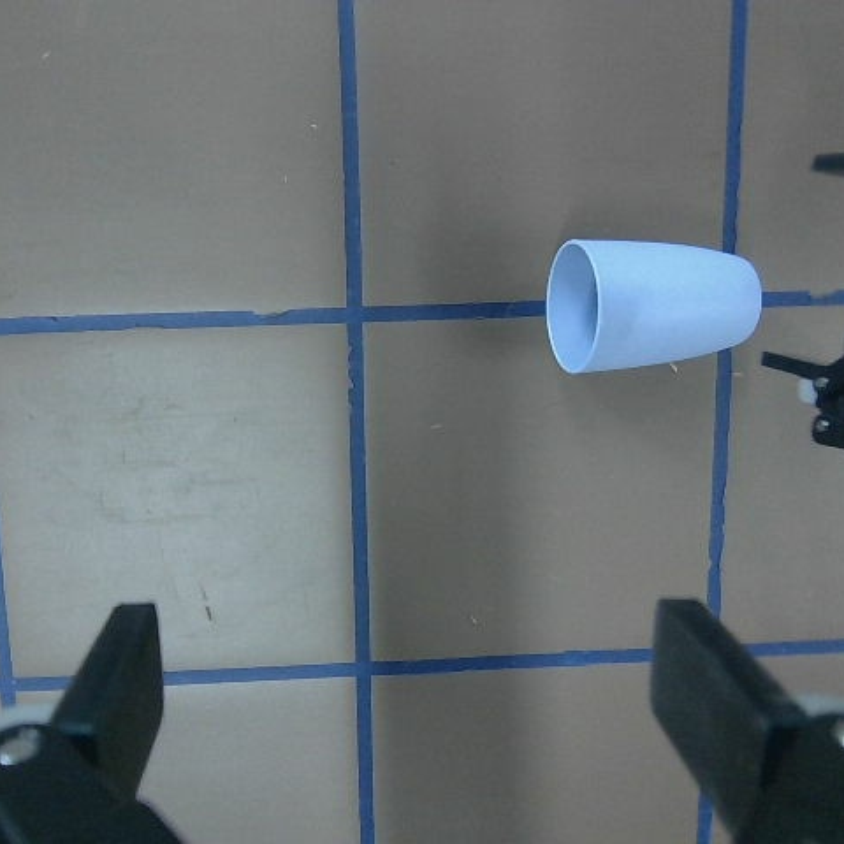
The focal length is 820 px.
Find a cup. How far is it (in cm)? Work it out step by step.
Position in the image: (632, 303)
Endpoints: (547, 305), (760, 305)
Size in the image = 760 - 547 = 213 px
Physical size ~ 11.8 cm
Depth = focal length * physical size / size in the image = 820 * 11.8 / 213 = 45.4 cm
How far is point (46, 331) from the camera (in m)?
0.511
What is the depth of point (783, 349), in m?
0.529
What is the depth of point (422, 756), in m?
0.562
